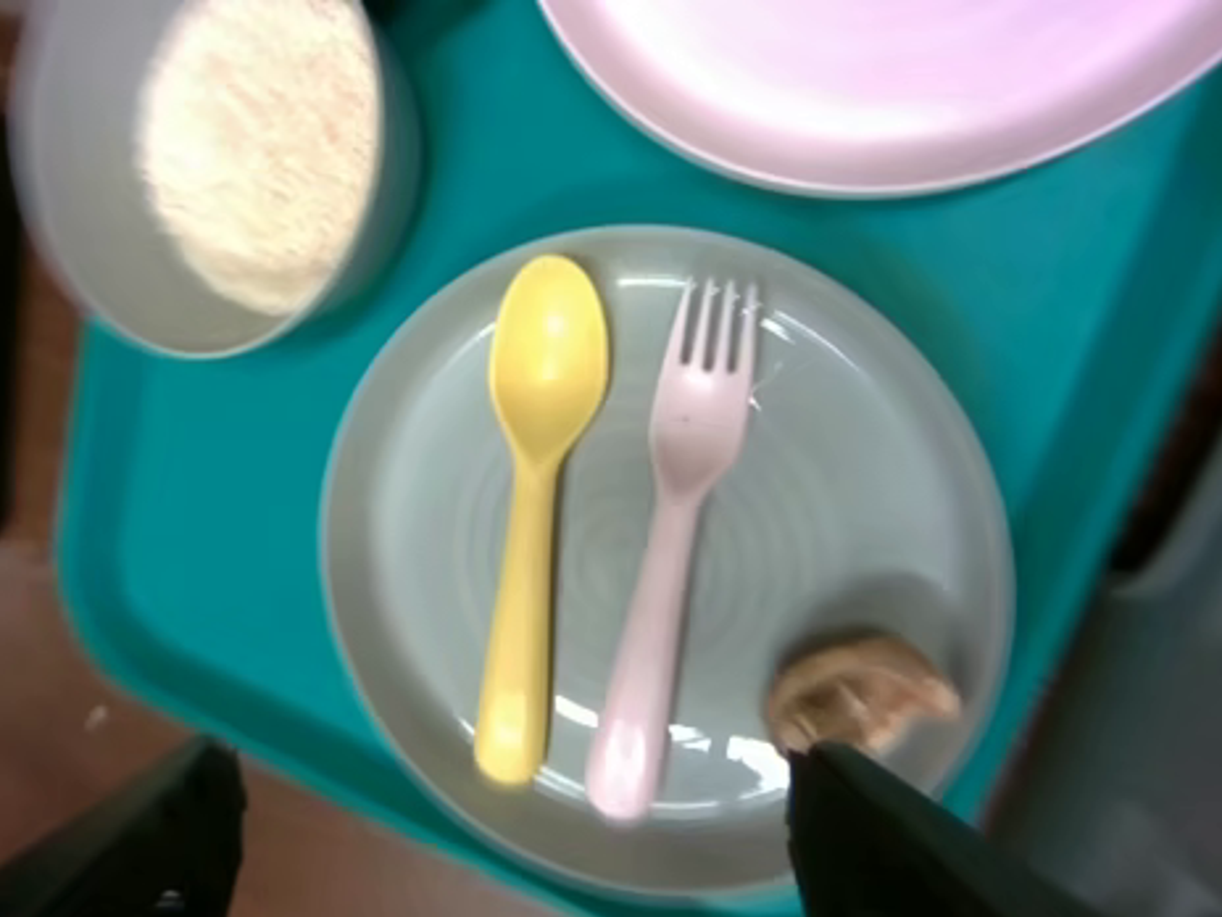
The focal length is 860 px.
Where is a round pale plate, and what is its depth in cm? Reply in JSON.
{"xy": [851, 536], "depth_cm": 22.4}
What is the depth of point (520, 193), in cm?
24.3
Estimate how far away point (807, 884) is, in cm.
9.0
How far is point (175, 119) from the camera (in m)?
0.264
